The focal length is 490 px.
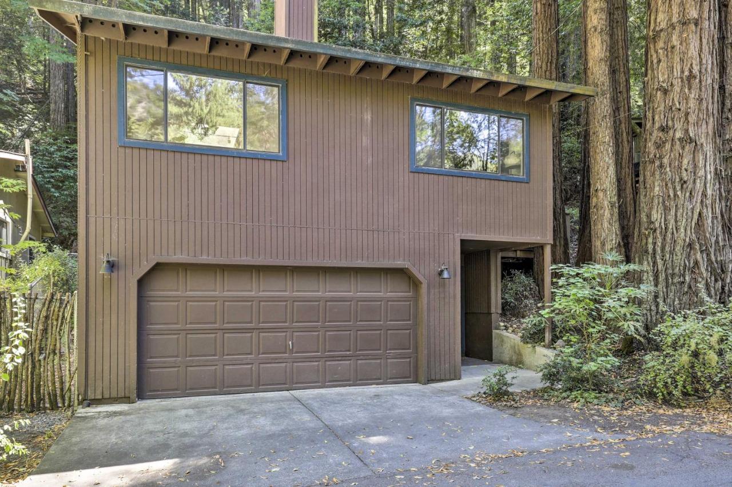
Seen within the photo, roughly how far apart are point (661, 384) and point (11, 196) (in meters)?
14.9

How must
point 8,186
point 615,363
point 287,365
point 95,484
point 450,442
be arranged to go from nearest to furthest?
1. point 95,484
2. point 450,442
3. point 615,363
4. point 287,365
5. point 8,186

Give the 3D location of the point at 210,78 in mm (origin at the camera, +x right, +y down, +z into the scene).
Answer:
(-2300, -2444, 7238)

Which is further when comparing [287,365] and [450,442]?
[287,365]

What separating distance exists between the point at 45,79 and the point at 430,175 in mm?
20222

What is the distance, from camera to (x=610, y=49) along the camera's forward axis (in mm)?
10734

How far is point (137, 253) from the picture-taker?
6.79 m

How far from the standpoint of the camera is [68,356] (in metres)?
6.38

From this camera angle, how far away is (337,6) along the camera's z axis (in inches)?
689

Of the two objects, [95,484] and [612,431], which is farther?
[612,431]

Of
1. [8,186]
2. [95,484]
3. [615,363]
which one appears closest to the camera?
[95,484]

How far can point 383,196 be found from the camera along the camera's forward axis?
26.7 feet

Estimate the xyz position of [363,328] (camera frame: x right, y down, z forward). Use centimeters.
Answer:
(-3, 141, 807)

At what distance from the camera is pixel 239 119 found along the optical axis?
24.2ft

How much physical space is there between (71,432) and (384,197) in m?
5.30

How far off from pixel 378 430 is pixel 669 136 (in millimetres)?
6756

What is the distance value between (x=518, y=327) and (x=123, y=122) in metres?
8.35

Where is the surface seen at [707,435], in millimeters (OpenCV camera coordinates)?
(3531, 1988, 5066)

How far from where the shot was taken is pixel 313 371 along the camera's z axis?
25.3 feet

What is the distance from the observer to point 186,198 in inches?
277

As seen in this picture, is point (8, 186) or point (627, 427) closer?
point (627, 427)

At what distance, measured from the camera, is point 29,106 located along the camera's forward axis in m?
19.6

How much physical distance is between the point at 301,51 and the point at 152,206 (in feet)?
10.2
